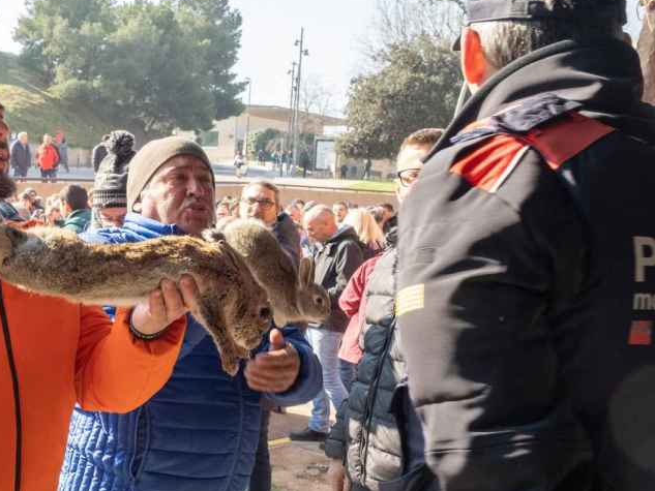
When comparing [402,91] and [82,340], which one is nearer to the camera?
[82,340]

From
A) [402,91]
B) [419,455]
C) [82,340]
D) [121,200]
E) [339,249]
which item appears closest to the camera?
[419,455]

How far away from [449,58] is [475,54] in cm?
3530

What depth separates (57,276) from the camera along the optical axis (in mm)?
1961

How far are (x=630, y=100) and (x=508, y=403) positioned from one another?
71 centimetres

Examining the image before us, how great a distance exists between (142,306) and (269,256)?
442 millimetres

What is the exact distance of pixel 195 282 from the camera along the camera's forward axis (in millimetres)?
2192

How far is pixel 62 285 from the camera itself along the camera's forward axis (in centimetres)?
198

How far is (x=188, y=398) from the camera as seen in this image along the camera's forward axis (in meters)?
3.00

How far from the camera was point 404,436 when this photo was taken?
82.1 inches

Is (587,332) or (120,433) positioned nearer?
(587,332)

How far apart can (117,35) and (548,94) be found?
55.1 metres

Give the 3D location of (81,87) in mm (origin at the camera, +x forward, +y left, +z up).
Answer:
(51501, 15719, 10123)

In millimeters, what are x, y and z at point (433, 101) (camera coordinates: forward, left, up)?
(35970, -4509, 6194)

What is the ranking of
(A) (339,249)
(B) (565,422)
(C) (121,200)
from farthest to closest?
(A) (339,249), (C) (121,200), (B) (565,422)

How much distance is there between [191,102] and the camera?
5546cm

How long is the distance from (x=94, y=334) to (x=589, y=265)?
5.51ft

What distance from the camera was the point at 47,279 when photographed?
6.39ft

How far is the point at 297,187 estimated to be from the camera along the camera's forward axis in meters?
27.9

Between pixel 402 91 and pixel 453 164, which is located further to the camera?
pixel 402 91

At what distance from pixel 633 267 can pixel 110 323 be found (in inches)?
70.5

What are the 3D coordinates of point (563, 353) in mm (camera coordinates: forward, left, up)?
(1640, -455, -209)

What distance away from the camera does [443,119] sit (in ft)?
119
